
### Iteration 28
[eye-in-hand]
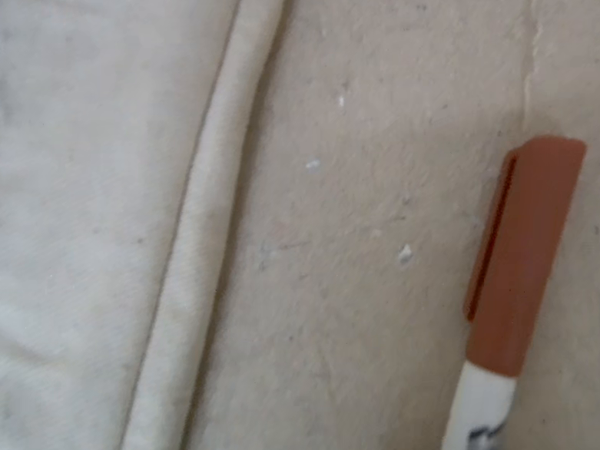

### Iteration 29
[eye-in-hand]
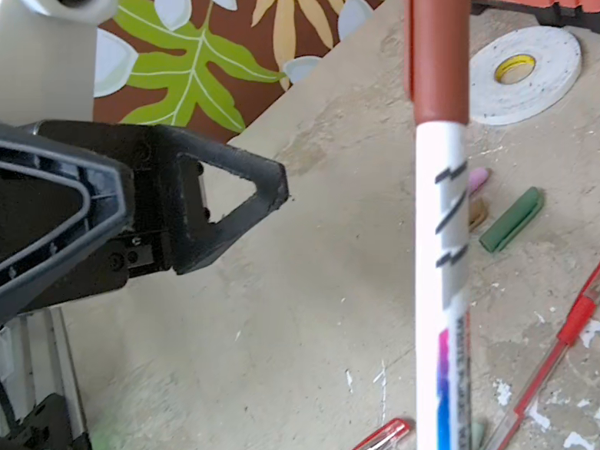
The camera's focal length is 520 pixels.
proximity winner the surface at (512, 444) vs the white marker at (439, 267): The white marker at (439, 267).
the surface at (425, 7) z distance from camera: 9.5 cm.
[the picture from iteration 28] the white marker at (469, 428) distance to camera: 8.6 cm.
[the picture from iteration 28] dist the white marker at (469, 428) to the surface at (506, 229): 3.3 cm.
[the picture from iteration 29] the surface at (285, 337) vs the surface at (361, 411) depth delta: 8.4 cm.
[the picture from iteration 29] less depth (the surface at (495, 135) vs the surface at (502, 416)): The surface at (502, 416).
